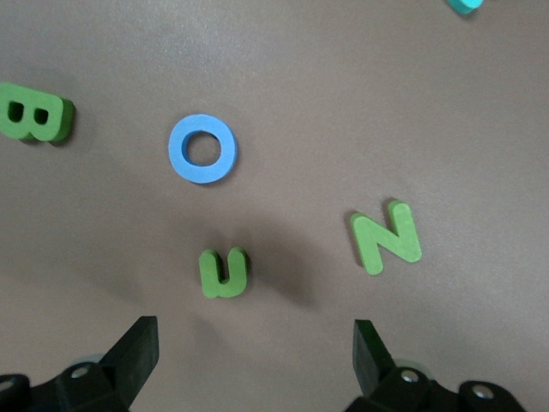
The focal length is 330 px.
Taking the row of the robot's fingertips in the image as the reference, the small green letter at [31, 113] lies above it.
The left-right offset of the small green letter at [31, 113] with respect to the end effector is 4.2 inches to the left.
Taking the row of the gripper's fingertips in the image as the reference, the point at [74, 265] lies above it.
